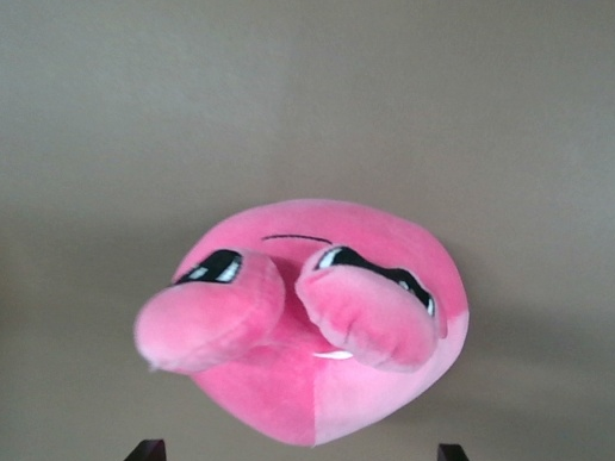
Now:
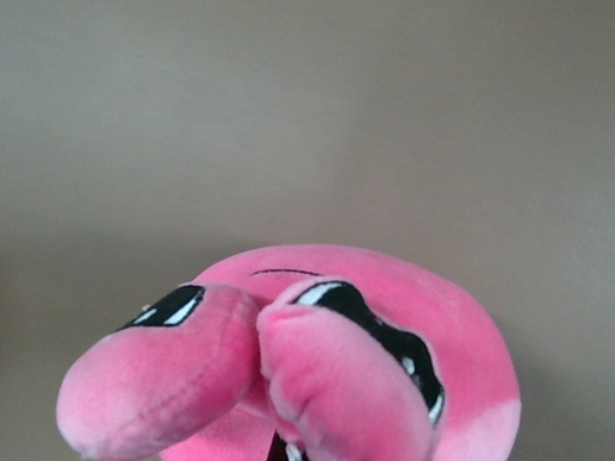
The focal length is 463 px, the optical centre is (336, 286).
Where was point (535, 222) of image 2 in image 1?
[472, 138]
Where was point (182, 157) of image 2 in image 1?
[142, 118]
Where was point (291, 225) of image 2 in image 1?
[248, 169]
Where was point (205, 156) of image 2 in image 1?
[162, 114]
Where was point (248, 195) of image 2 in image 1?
[206, 146]
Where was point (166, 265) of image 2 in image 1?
[143, 219]
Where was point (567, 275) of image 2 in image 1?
[507, 186]
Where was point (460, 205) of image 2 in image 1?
[400, 131]
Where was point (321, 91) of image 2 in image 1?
[258, 38]
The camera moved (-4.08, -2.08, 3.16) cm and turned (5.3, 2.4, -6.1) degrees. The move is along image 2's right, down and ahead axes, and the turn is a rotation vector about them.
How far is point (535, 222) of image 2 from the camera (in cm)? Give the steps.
Same point in image 1: (472, 138)
Lens distortion: small
Without the rotation = (472, 138) rotated by (-5.3, -2.4, 6.1) degrees = (460, 199)
Parallax in x = 460 - 535 = -75 px
Pixels from centre = 460 - 336 = 124 px
Depth = (focal length * move right - pixels from centre * move ahead) / parallax = (463 * (-4.08) - 124 * 3.16) / (-75) = (-1889.04 - 391.84) / (-75) = -2280.88 / (-75) = 30.4 cm
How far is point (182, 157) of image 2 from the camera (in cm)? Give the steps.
Same point in image 1: (142, 118)
Lens distortion: small
Without the rotation = (142, 118) rotated by (-5.3, -2.4, 6.1) degrees = (142, 142)
Parallax in x = 142 - 182 = -40 px
Pixels from centre = 142 - 336 = -194 px
Depth = (focal length * move right - pixels from centre * move ahead) / parallax = (463 * (-4.08) - (-194) * 3.16) / (-40) = (-1889.04 - (-613.04)) / (-40) = -1276 / (-40) = 31.9 cm
